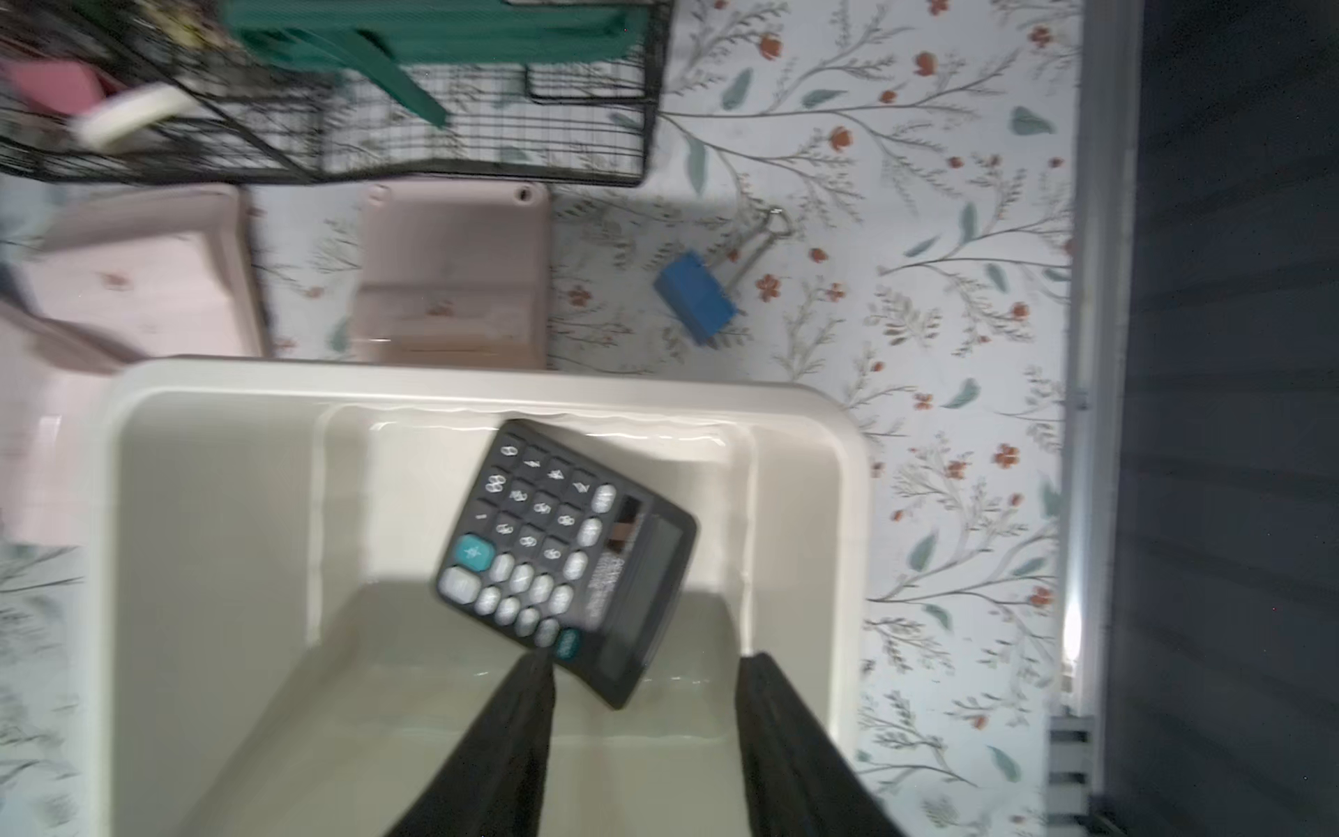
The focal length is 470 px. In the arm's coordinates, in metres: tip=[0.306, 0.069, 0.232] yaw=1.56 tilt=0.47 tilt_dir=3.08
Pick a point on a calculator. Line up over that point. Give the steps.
Calculator: pixel (569, 547)
Where the gripper would land: (643, 498)
Offset right in the picture ≈ -0.046 m
Offset up in the picture ≈ -0.028 m
Picture right, in the arm's axes = (cos(yaw), sin(yaw)) = (cos(1.56), sin(1.56)) = (0.011, 1.000)
Picture up, in the arm's axes = (-sin(yaw), cos(yaw)) = (-1.000, 0.011)
Move = offset right × picture right + offset up × picture up = -0.046 × (0.011, 1.000) + (-0.028) × (-1.000, 0.011) = (0.027, -0.046) m
Goal = tip + move = (0.306, 0.069) + (0.027, -0.046) = (0.333, 0.023) m
Length of the move = √(0.027² + (-0.046)²) = 0.053 m
Lined up before moving (within 0.02 m)? 0.053 ≥ 0.02, so no
